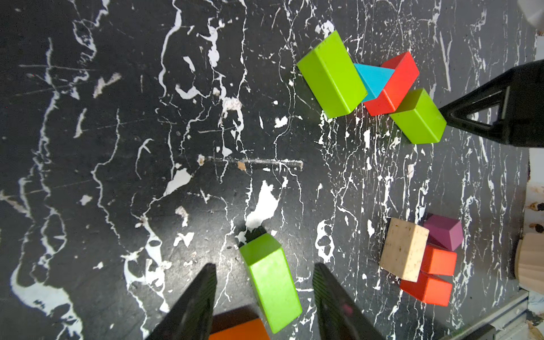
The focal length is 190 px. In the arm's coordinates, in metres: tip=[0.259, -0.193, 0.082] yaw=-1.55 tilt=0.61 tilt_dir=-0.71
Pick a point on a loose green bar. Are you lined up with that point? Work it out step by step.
Loose green bar: at (270, 282)
Going straight down, the gripper lands at: (230, 229)
Offset right in the image ~ 0.022 m
Offset up in the image ~ -0.032 m
Image right, in the arm's axes = (cos(yaw), sin(yaw)) = (cos(-1.55), sin(-1.55)) = (0.021, -1.000)
Image up, in the arm's axes = (-sin(yaw), cos(yaw)) = (1.000, 0.021)
Move = offset right * image right + offset up * image up = 0.022 * (0.021, -1.000) + (-0.032) * (1.000, 0.021) = (-0.032, -0.023) m
Goal = tip + move = (0.259, -0.193) + (-0.032, -0.023) = (0.227, -0.216) m
Length of the move = sqrt((-0.032)**2 + (-0.023)**2) = 0.039 m
Lined up (within 0.02 m)? 0.039 >= 0.02, so no
